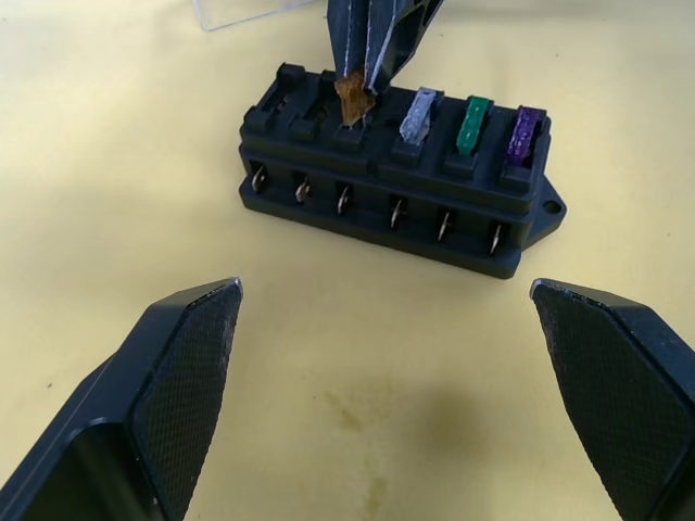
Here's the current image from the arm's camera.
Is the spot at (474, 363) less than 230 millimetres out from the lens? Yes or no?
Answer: Yes
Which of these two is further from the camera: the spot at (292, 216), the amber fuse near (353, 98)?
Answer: The spot at (292, 216)
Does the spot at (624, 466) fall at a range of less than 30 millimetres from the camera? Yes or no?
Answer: No
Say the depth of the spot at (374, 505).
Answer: 99 millimetres
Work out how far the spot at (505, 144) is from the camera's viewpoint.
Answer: 121 millimetres
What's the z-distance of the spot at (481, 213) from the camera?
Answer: 118 millimetres
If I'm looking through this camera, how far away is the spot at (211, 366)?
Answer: 81 millimetres
